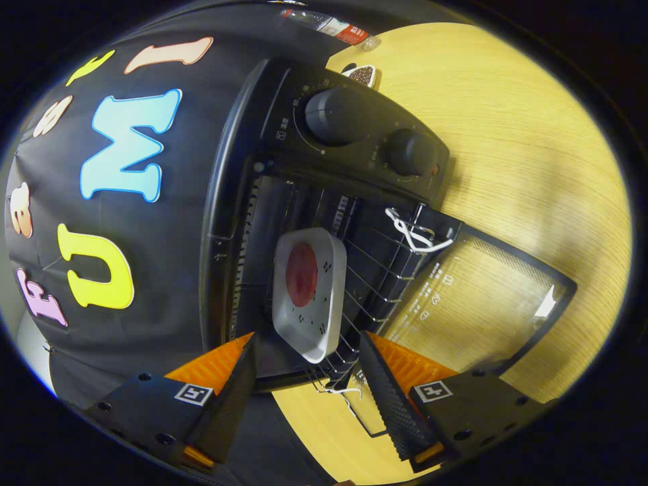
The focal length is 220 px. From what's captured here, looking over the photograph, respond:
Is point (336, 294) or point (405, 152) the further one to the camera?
point (336, 294)

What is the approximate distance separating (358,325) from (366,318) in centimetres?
1.5

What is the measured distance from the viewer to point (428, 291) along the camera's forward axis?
191 mm

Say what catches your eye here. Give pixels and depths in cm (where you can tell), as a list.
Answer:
- wire rack [374, 270]
- white cord [414, 233]
- black cloth wall [144, 236]: 41.7 cm
- white square dish [310, 293]: 21.5 cm
- clear packet [333, 27]
- black toaster oven [279, 135]: 9.0 cm

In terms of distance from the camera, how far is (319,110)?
87mm

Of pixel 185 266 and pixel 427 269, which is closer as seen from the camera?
pixel 427 269

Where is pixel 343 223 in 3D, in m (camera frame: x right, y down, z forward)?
(0.021, -0.025, 0.239)

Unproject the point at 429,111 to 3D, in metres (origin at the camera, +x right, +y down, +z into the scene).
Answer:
(0.133, -0.186, 0.193)

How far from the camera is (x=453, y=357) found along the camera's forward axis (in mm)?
146

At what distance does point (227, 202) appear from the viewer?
0.306 feet

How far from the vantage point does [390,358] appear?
98mm

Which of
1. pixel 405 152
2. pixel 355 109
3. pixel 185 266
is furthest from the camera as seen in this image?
pixel 185 266

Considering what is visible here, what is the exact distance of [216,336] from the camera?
126mm

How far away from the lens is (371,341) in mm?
118

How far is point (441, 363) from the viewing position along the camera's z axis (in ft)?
0.502

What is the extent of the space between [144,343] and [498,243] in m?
0.903

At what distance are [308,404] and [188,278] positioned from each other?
0.473 m

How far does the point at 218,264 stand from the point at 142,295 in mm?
597
